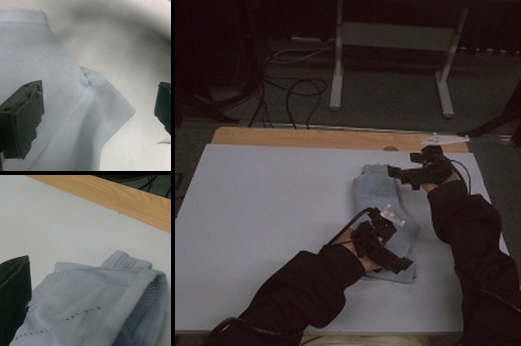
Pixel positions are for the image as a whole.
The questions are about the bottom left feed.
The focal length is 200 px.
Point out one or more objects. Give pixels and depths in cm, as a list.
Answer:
- perforated fabric (96, 311): 16.0 cm

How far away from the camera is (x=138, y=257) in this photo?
0.265m

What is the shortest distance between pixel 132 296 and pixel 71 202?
262 millimetres

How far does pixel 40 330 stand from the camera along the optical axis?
176 millimetres

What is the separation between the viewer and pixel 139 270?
18.2cm

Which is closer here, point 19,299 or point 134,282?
point 19,299

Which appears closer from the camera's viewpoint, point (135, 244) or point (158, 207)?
point (135, 244)

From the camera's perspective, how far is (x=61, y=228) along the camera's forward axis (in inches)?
13.05

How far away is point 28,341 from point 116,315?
0.267 ft

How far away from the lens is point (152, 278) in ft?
0.573

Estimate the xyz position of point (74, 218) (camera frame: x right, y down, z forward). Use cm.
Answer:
(-1.9, -7.2, 34.2)

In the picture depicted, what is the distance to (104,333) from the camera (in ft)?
0.493

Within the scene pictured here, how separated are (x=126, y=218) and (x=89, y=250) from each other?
85 mm

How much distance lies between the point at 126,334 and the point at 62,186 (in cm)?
37.3

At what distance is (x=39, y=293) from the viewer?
199 mm

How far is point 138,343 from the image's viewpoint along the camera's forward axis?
0.584 ft

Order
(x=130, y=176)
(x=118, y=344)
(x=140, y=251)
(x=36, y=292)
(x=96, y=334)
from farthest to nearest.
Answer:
(x=130, y=176)
(x=140, y=251)
(x=36, y=292)
(x=118, y=344)
(x=96, y=334)

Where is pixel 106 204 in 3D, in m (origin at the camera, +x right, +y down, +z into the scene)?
(0.041, -0.110, 0.386)
